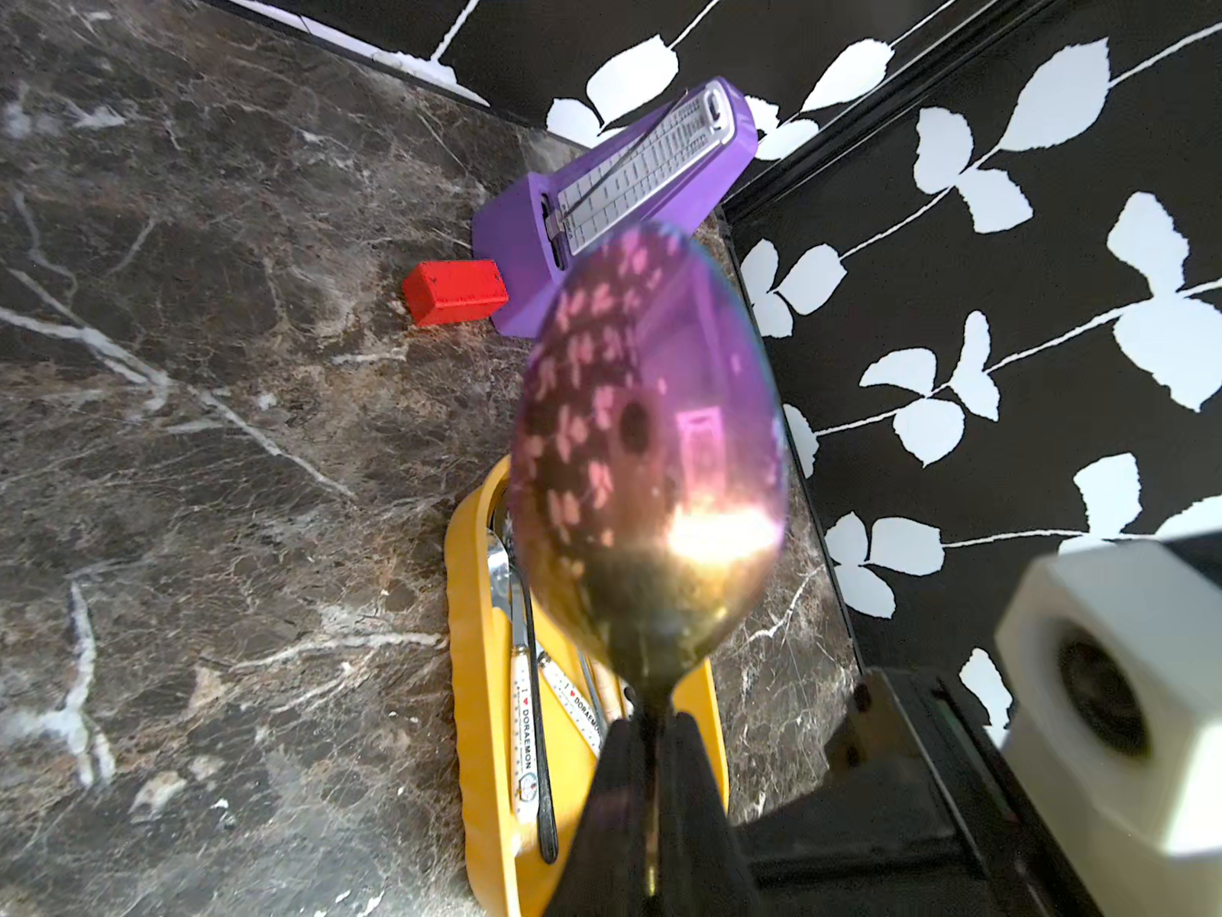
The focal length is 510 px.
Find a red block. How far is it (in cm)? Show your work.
Location: (453, 292)
Edge pixels: (404, 297), (504, 284)
Apparent span = sqrt((504 - 404)**2 + (297 - 284)**2) = 101 px
Actual span ~ 6.4 cm
Distance from the camera = focal length * actual span / apparent span = 510 * 6.4 / 101 = 32.3 cm
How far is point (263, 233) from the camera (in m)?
0.284
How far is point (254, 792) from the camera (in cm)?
22.2
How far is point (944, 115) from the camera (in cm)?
60.4
